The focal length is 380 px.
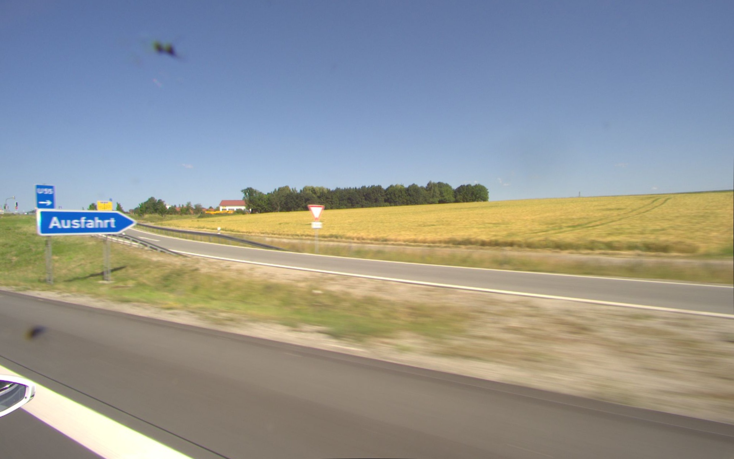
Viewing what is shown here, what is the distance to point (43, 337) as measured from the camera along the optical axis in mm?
5812

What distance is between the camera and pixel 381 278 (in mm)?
11359

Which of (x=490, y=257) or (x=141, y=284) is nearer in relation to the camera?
(x=141, y=284)

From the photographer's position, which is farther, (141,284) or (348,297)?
(141,284)

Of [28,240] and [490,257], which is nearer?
[490,257]

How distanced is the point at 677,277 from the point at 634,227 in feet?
97.6

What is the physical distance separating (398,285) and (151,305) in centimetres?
603

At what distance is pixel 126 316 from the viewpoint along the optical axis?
7345 millimetres

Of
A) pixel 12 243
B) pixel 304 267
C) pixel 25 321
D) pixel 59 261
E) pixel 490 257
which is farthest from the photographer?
pixel 12 243

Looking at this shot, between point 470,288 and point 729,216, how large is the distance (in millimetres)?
54350

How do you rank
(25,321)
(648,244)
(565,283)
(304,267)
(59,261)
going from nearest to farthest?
(25,321)
(565,283)
(304,267)
(59,261)
(648,244)

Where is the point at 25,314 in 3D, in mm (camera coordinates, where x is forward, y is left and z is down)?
(7608, 6923, 1514)

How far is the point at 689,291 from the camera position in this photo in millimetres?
9413

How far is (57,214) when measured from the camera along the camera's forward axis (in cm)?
1471

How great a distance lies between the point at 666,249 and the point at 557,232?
12.1 m

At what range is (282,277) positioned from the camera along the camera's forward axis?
1196 cm

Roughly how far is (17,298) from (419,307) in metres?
10.4

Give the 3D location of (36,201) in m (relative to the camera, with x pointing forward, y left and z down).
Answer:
(14.04, 12.40, -1.25)

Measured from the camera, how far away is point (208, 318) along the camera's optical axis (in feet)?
24.0

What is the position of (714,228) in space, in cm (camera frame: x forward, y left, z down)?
(3313, -3063, -64)

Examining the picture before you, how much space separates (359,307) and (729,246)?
98.3 feet

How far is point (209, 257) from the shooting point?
57.8ft

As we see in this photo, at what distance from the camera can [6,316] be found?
753 centimetres
